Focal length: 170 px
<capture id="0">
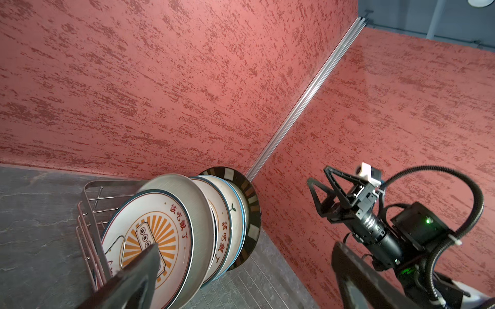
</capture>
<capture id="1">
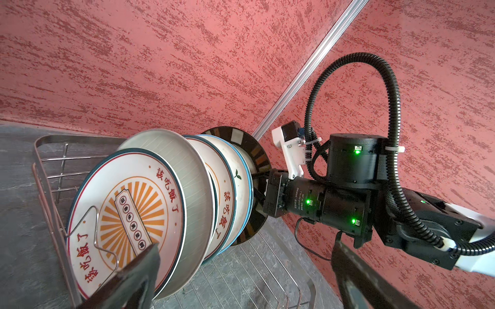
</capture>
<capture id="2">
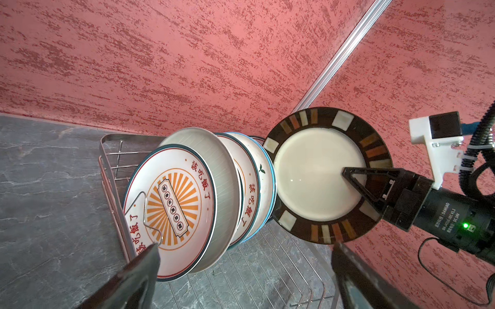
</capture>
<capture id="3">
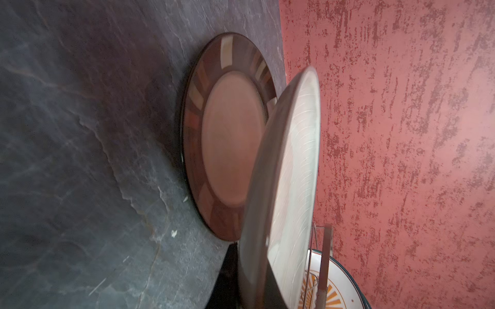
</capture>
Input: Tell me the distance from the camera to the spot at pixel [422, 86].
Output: 34.2 cm
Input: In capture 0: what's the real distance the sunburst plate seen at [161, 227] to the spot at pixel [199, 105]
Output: 35.1 cm
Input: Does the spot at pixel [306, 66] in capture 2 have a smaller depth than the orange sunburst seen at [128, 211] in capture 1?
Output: nope
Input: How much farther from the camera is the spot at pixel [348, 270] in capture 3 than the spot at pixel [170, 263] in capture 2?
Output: 43.8 cm
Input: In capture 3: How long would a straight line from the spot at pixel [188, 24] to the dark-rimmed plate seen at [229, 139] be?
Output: 11.1 cm
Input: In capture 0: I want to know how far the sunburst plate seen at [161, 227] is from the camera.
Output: 29.5 cm
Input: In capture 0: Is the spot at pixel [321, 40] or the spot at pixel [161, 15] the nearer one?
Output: the spot at pixel [161, 15]
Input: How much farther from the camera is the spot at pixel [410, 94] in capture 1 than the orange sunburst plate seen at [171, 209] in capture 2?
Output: 29.4 cm
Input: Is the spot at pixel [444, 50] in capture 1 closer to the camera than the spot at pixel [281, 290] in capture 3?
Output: nope
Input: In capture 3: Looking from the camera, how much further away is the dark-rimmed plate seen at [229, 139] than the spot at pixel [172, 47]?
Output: 6.2 cm
